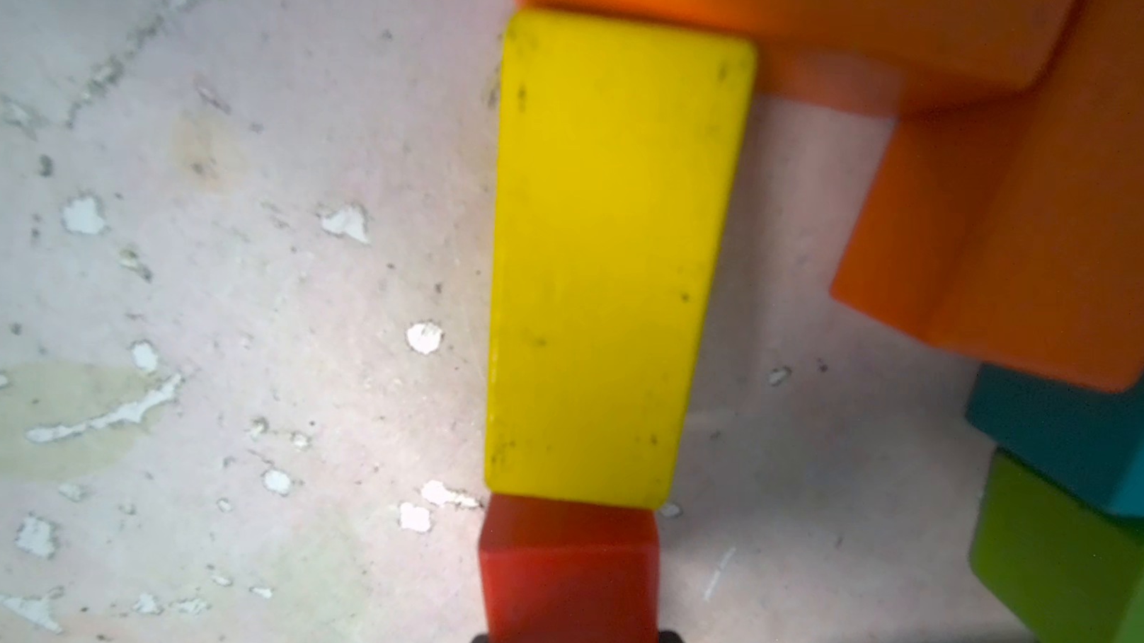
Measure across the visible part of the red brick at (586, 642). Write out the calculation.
Real span ~ 2.9 cm
Opposite edges: (488, 642), (658, 642)
Apparent span = 658 - 488 = 170 px
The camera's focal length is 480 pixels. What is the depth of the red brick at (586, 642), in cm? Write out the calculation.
Distance from the camera = focal length * real span / apparent span = 480 * 2.9 / 170 = 8.2 cm
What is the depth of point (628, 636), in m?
0.08
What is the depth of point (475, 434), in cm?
10.1
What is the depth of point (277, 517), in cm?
10.9
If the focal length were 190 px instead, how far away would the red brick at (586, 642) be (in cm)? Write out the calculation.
Distance from the camera = focal length * real span / apparent span = 190 * 2.9 / 170 = 3.2 cm
